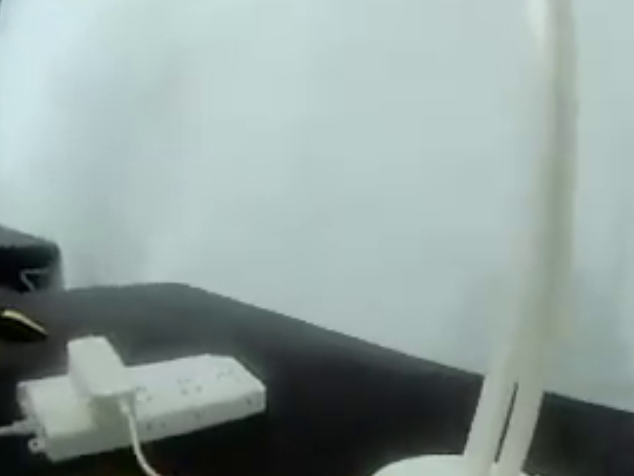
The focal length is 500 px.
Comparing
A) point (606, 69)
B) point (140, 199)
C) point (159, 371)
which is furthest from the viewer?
point (140, 199)

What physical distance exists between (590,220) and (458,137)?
0.203 meters

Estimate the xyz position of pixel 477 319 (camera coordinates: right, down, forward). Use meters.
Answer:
(0.210, 0.101, 0.618)

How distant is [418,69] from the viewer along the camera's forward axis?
2.181 feet

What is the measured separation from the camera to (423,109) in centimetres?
66.4

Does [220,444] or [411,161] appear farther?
[411,161]

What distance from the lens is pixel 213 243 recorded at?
94.1cm

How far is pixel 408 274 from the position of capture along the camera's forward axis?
681 millimetres

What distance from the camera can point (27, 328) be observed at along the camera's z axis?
15.38 inches

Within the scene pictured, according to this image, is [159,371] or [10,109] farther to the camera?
[10,109]

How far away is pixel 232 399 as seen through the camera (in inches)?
15.75

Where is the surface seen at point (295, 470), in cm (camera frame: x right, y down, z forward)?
(-1.1, 16.8, 33.6)

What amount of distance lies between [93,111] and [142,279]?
1.749 ft

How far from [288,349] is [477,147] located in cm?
35.7

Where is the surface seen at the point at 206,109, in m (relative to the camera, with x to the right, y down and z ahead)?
(-0.214, -0.258, 0.952)

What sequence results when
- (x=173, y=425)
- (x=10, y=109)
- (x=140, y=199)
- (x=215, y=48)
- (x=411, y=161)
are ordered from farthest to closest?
(x=10, y=109), (x=140, y=199), (x=215, y=48), (x=411, y=161), (x=173, y=425)

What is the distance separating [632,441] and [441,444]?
0.714 ft

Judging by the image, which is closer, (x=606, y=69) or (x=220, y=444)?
(x=220, y=444)

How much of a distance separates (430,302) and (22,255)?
1.234m

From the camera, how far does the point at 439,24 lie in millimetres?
641

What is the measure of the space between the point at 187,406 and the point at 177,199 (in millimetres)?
704

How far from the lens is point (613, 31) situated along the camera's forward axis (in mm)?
491

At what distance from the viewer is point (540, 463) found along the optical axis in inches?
14.42
